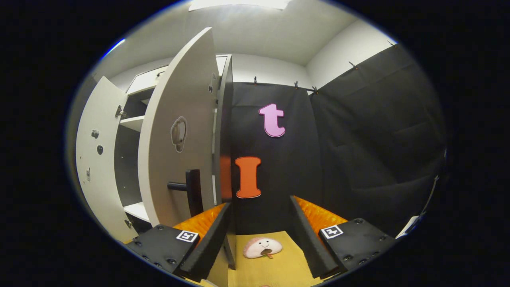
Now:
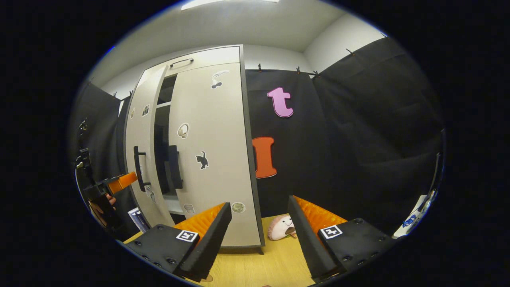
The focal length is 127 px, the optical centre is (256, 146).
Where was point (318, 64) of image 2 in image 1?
[319, 80]
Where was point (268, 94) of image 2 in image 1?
[260, 110]
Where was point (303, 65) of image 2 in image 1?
[304, 81]
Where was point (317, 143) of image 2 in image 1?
[308, 166]
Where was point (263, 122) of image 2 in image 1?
[250, 141]
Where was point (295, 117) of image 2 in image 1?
[286, 137]
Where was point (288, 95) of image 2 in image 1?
[281, 113]
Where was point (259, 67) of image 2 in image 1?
[254, 81]
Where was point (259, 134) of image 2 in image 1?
[245, 154]
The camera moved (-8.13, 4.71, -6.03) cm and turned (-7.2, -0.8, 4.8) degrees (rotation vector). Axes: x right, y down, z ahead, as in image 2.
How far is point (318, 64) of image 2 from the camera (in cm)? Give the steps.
In image 1: (319, 80)
Lens distortion: too large to triangulate
Estimated depth: about 119.8 cm
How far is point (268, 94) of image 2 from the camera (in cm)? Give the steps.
In image 1: (260, 110)
Lens distortion: too large to triangulate
Estimated depth: about 85.8 cm
